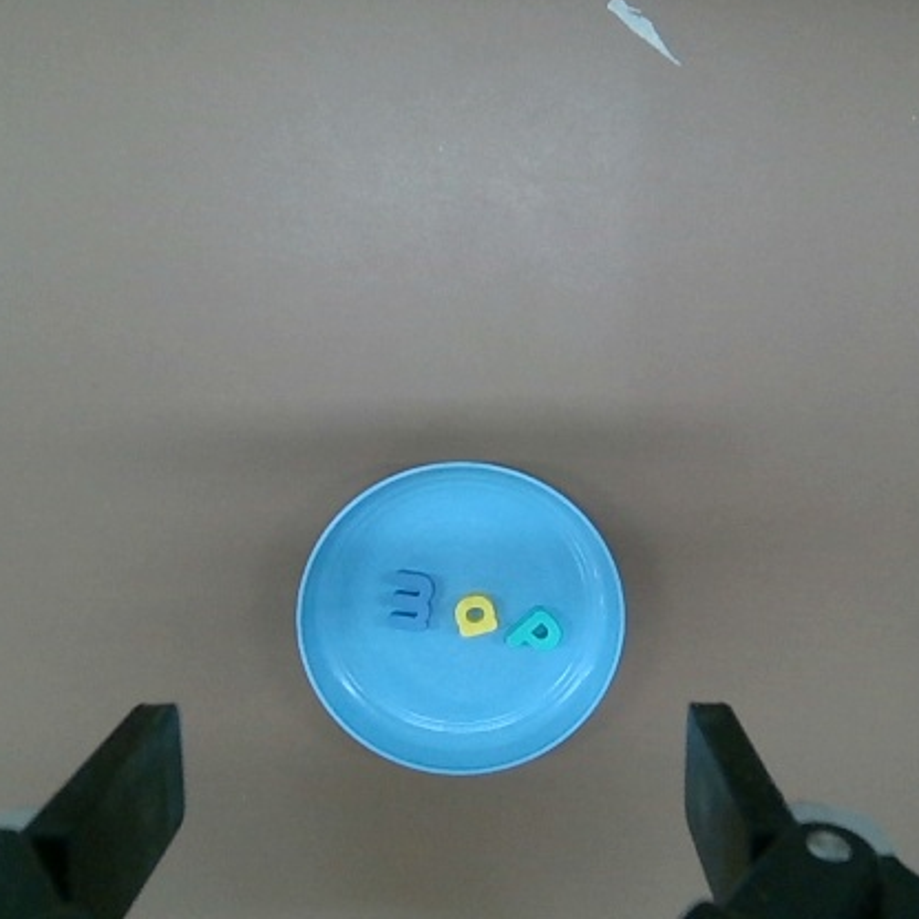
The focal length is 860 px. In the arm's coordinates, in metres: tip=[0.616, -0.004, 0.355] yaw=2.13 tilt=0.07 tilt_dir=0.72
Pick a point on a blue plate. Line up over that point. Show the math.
Blue plate: at (372, 685)
Spot straight below the gripper: (467, 407)
Offset right in the picture ≈ -0.064 m
Offset up in the picture ≈ -0.172 m
Picture right, in the arm's axes = (cos(yaw), sin(yaw)) = (cos(2.13), sin(2.13)) = (-0.531, 0.848)
Picture up, in the arm's axes = (-sin(yaw), cos(yaw)) = (-0.848, -0.531)
Move = offset right × picture right + offset up × picture up = -0.064 × (-0.531, 0.848) + (-0.172) × (-0.848, -0.531) = (0.180, 0.037) m
Target = tip + move = (0.616, -0.004) + (0.180, 0.037) = (0.796, 0.033) m
Distance to move = √(0.180² + 0.037²) = 0.184 m
Lined up to begin with (within 0.02 m)? 0.184 ≥ 0.02, so no
